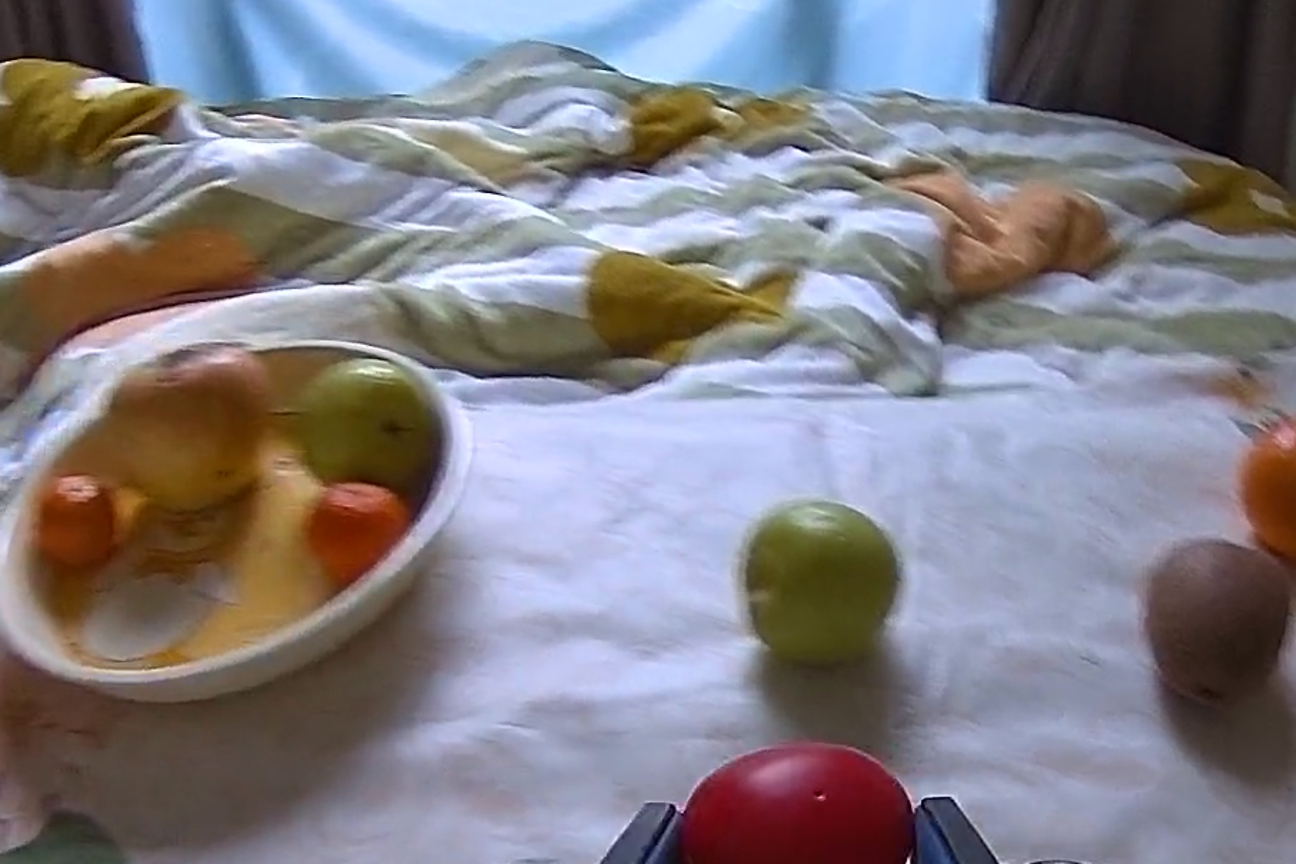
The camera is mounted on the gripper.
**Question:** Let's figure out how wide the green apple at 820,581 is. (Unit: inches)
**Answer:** about 1.9 in

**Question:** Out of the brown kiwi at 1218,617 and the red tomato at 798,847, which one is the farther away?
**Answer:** the brown kiwi

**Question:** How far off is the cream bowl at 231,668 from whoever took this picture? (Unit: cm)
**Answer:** about 29.0 cm

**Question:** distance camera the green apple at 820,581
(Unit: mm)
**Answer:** about 324 mm

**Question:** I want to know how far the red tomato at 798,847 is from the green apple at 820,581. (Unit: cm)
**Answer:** about 19.2 cm

